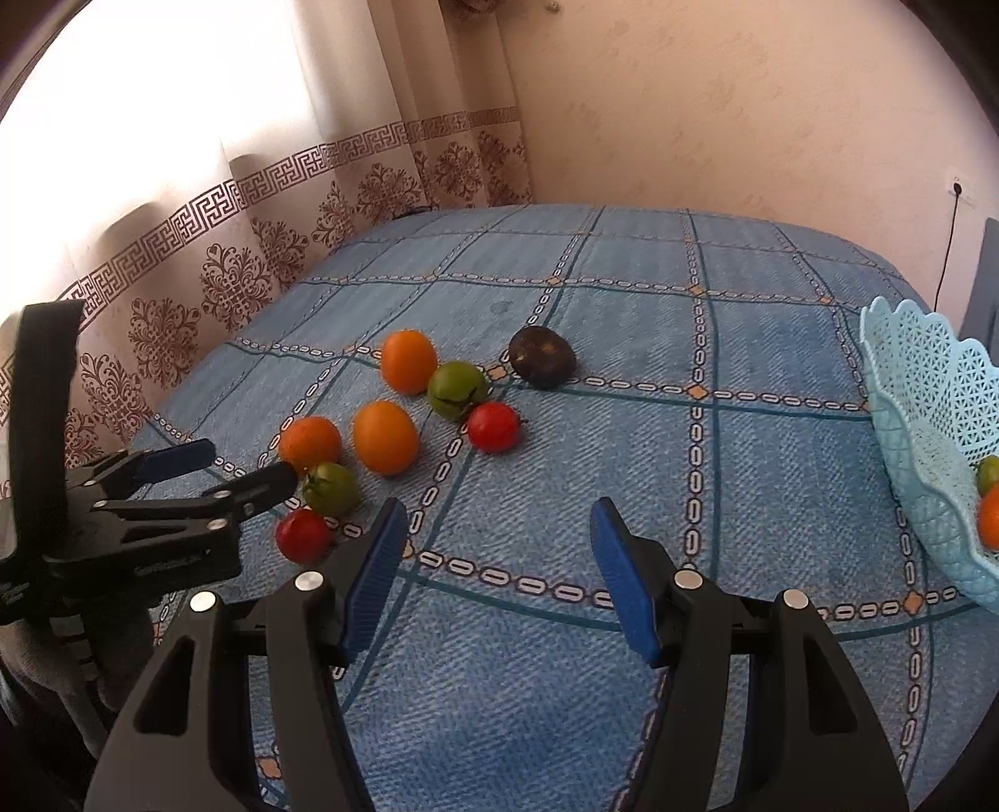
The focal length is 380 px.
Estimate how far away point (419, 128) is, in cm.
61.5
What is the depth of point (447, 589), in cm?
15.1
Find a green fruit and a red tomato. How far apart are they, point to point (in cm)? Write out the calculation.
Green fruit: at (459, 387), depth ≈ 20.8 cm
Red tomato: at (494, 424), depth ≈ 19.2 cm
Gap across the image ≈ 2.7 cm
Depth gap = 20.8 - 19.2 = 1.6 cm
Straight-line distance = √(gap across the image² + depth gap²) = √(2.7² + 1.6²) = 3.1 cm
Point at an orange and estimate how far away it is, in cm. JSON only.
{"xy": [386, 438], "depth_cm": 18.9}
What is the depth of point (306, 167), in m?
0.45
